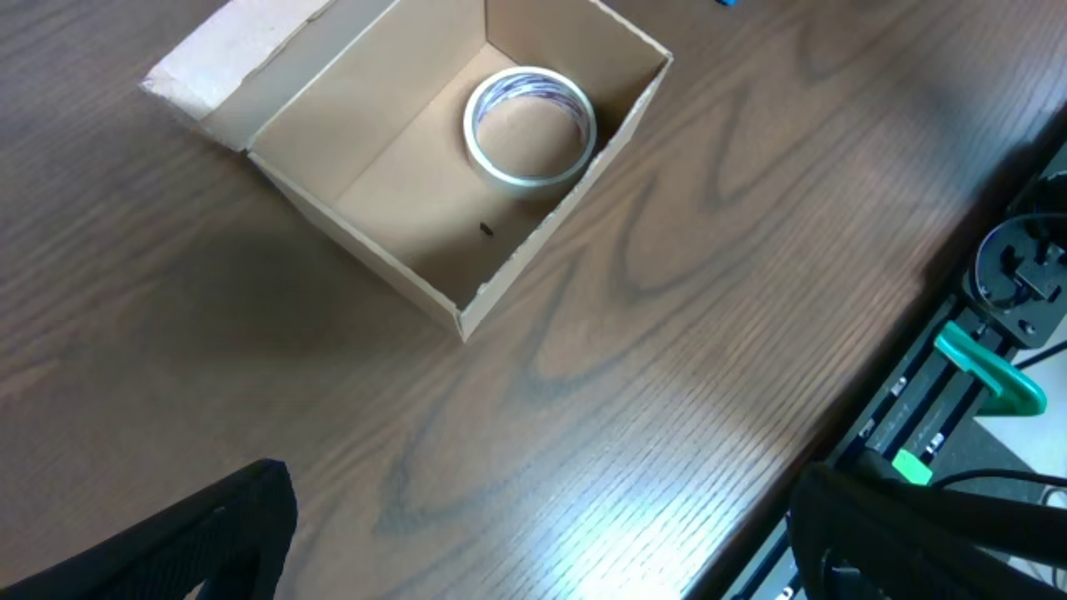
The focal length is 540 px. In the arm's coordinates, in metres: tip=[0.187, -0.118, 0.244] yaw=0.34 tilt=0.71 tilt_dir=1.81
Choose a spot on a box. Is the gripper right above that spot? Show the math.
Box: at (327, 84)
Spot straight below the gripper: (499, 451)
Gap right in the picture ~ -0.100 m
Gap up in the picture ~ 0.192 m
Picture right, in the arm's axes = (cos(yaw), sin(yaw)) = (cos(0.34), sin(0.34)) = (0.943, 0.333)
Picture up, in the arm's axes = (-sin(yaw), cos(yaw)) = (-0.333, 0.943)
Move = gap right * picture right + gap up * picture up = -0.100 * (0.943, 0.333) + 0.192 * (-0.333, 0.943) = (-0.158, 0.148) m
New position = tip + move = (0.187, -0.118) + (-0.158, 0.148) = (0.029, 0.030) m
Distance to move = sqrt((-0.158)**2 + 0.148**2) = 0.216 m
Lined up (within 0.02 m)? 0.216 >= 0.02, so no
